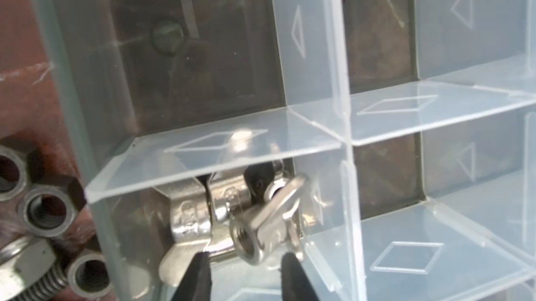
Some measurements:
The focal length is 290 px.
- What lateral correction lines the TCP up with the silver nut at (16, 267)?
- left by 0.085 meters
- What distance along the pointing axis separates the jaws from the silver nut at (16, 267)?
- 0.009 meters
